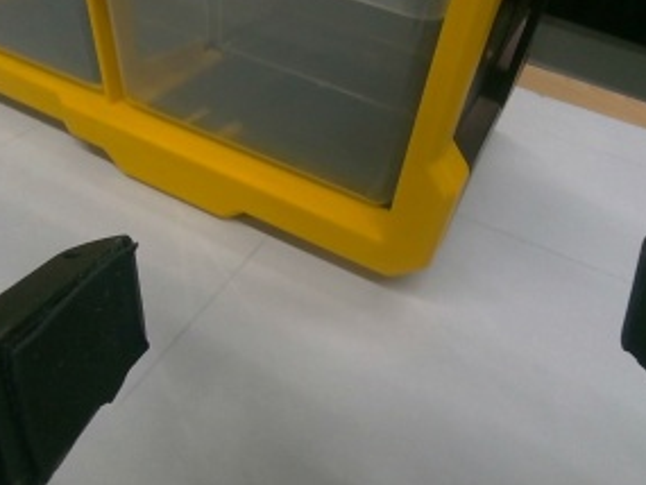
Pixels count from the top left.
Prompt: how far apart the spot at pixel (266,16) and the spot at pixel (465,438)
Report lengths in millimeters.
Response: 133 mm

Prompt: what's the gap in depth from the spot at pixel (112,259) to the spot at pixel (266,16)
Report lengths in millimeters.
Response: 70 mm

Prompt: What's nearer the camera in this picture, the spot at pixel (551,141) or the spot at pixel (368,293)?
Response: the spot at pixel (368,293)

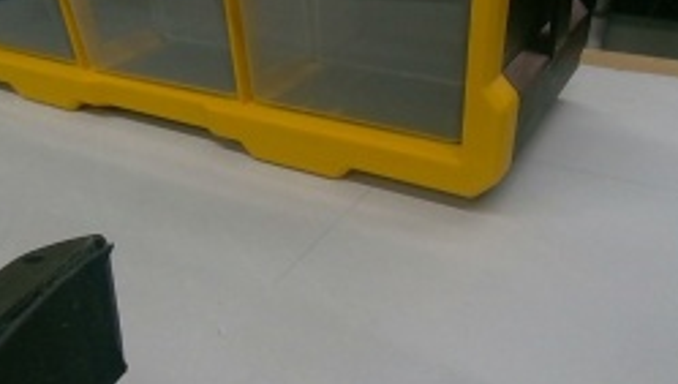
Prompt: how far apart the spot at pixel (167,102) and the spot at pixel (107,25)
Report lengths in millimeters.
Response: 54 mm

Prompt: what's the gap in depth from the spot at pixel (53,284) to the spot at pixel (611,249)
Report lengths in millimeters.
Response: 154 mm

Prompt: What's nearer the camera in this picture, the spot at pixel (167,102) or the spot at pixel (608,208)?
Response: the spot at pixel (608,208)

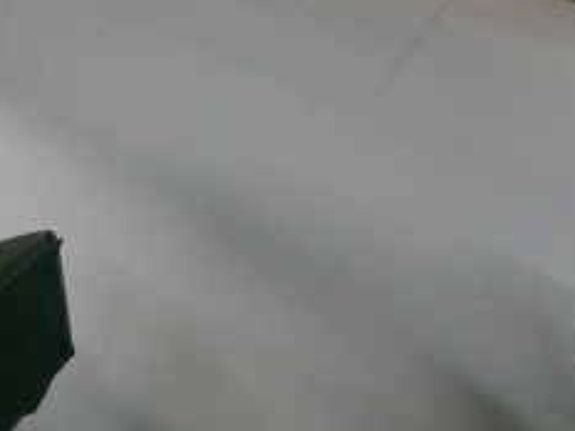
Prompt: how far apart the spot at pixel (427,26) and the spot at pixel (162,343)
Report lengths in millimeters.
Response: 132 mm

Prompt: what's the gap in depth from the spot at pixel (162,343) to the spot at pixel (380,6)
Report lengths in millimeters.
Response: 69 mm

Prompt: What's nearer the camera in this picture, the spot at pixel (316,110) or the spot at pixel (551,303)?
Response: the spot at pixel (551,303)

